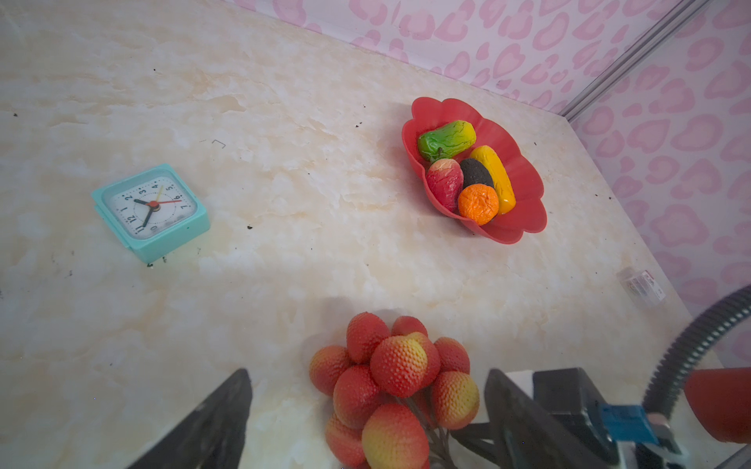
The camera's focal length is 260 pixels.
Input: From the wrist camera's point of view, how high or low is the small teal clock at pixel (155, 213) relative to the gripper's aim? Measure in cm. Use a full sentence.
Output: For the arm to point straight at the small teal clock at pixel (155, 213), its up/down shift in the gripper's own frame is 0.4 cm up.
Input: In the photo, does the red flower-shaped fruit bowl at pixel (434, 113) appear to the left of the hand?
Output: No.
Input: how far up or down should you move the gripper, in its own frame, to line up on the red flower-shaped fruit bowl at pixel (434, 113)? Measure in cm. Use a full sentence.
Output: The TCP, moving up or down in the tool frame to center on the red flower-shaped fruit bowl at pixel (434, 113), needs to go 6.0 cm up.
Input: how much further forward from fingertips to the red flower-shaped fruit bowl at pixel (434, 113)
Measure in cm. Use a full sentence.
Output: The forward offset of the red flower-shaped fruit bowl at pixel (434, 113) from the gripper's fingertips along the gripper's axis is 39.9 cm.
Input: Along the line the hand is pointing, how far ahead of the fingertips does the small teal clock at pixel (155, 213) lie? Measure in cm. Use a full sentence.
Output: The gripper's remaining advance to be level with the small teal clock at pixel (155, 213) is 14.2 cm.
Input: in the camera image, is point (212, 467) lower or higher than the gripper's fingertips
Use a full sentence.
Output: Point (212, 467) is lower in the camera image.
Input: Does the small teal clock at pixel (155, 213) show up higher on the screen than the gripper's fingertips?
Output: Yes.
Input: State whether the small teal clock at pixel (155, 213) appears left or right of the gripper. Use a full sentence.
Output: To bring the tool in line with the small teal clock at pixel (155, 213), nudge it left.
